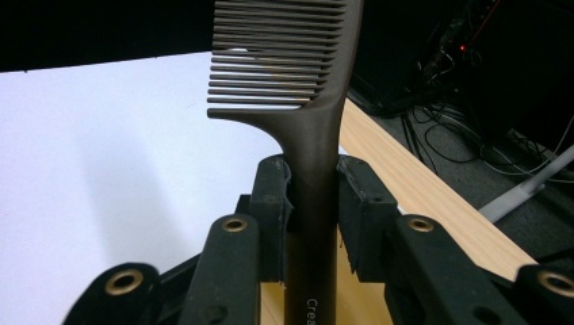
Query: Would the comb near 298,102 be farther from the viewpoint than the spot at pixel 467,308?
Result: yes
Query: Judge whether the spot at pixel 351,46 lies more than 20 cm away from the camera.
Result: no
Query: From the camera, how far is the spot at pixel 62,259 in centimetres?
Result: 18.1
Query: dist the spot at pixel 467,308 to the comb near 298,102 in centimetres?
Result: 6.9
Query: how far is the spot at pixel 284,201 from the spot at pixel 247,213 in real life
Report lengths in centimetres.
Result: 1.2
Query: Is it the case that the spot at pixel 16,256 lies farther from the camera than the spot at pixel 284,201?
Result: yes
Query: distance camera the spot at pixel 169,180
Report lengths in centimetres.
Result: 23.6
Query: How much distance separates the camera from the spot at pixel 247,213 in centimetres?
Result: 8.1
